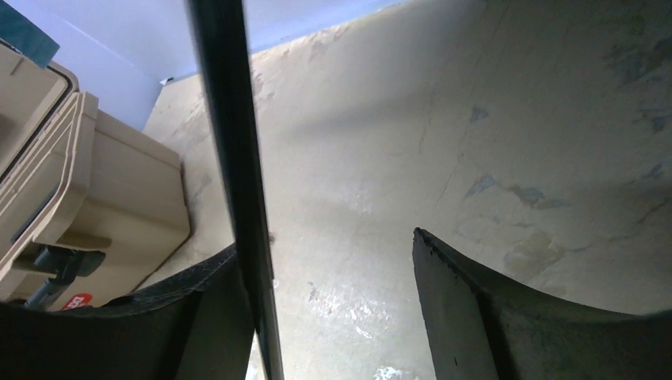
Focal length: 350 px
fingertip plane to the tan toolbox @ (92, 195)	18.7cm
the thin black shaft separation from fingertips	10.8cm
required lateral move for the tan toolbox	left
